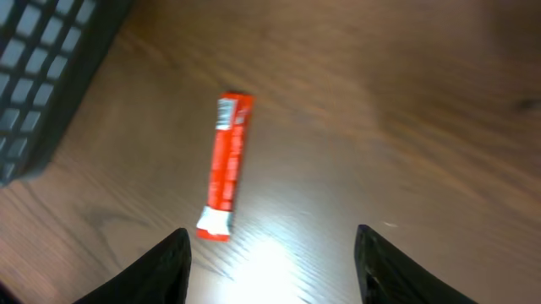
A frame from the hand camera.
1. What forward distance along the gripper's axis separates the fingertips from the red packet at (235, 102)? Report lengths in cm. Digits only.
21.5
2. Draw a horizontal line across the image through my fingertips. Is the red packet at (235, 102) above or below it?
above
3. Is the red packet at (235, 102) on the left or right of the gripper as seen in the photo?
left
